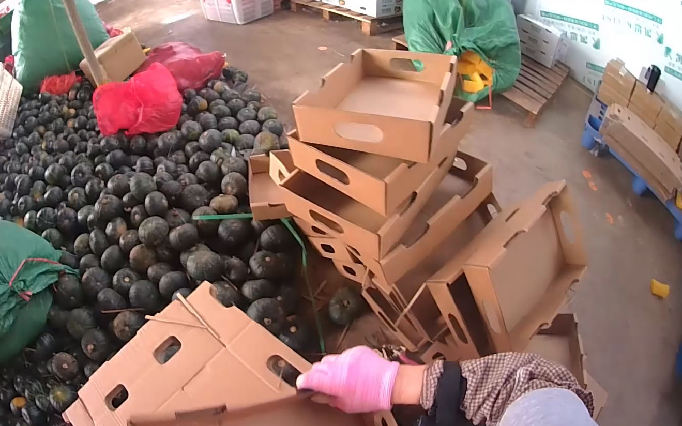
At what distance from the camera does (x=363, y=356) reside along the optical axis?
1.213 feet

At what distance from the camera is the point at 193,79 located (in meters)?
1.478

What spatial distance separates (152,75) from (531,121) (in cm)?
194.5

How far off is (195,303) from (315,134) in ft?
1.198

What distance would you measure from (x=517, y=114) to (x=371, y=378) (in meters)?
1.625

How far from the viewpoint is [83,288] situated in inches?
28.02

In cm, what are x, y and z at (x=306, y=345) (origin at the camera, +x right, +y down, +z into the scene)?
(-7.9, 34.3, 76.5)

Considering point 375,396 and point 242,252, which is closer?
point 375,396

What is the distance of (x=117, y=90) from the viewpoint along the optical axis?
3.647 feet

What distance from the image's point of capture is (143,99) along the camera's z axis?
3.931ft

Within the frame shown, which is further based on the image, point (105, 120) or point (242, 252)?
point (105, 120)

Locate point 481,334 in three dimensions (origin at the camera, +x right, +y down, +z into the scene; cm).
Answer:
(28.7, 24.0, 55.9)

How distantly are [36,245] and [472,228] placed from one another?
1312 millimetres

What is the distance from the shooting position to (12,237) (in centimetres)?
62.5

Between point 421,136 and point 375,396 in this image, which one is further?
point 421,136

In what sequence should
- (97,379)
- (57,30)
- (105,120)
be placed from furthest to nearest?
(57,30), (105,120), (97,379)

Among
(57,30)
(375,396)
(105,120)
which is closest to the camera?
(375,396)

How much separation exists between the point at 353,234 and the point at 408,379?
0.247 metres

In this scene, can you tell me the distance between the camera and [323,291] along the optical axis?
2.952 ft

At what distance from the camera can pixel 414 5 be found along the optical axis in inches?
60.60

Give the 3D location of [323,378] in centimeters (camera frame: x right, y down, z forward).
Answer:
(-1.4, 19.3, 33.6)

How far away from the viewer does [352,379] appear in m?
0.334

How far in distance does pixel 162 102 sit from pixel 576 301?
6.203 ft
